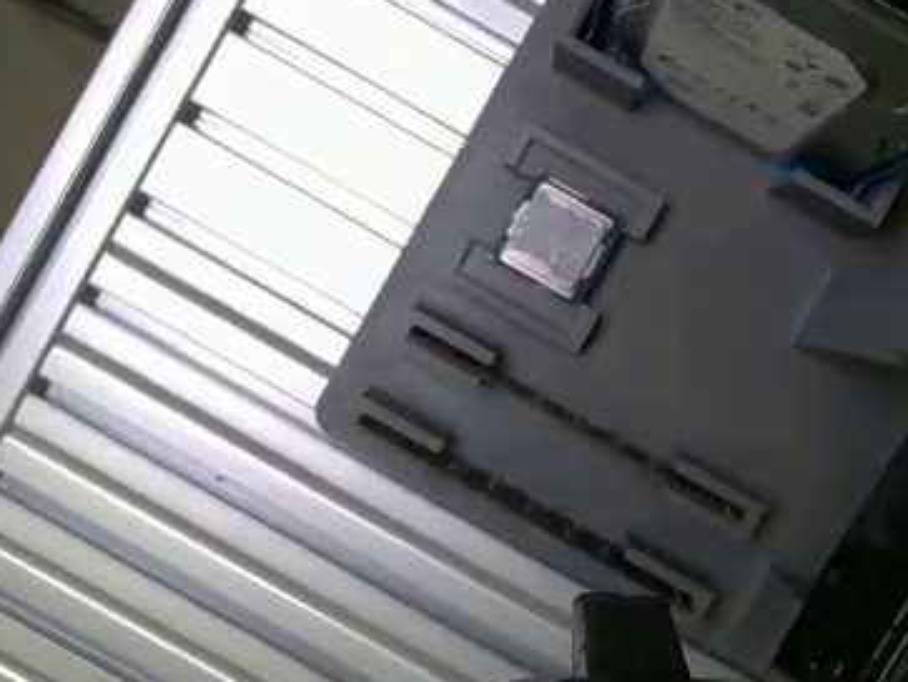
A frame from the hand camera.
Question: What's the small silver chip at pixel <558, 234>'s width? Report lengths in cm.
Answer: 3.6 centimeters

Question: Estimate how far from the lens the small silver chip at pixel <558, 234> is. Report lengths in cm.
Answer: 35.6 centimeters

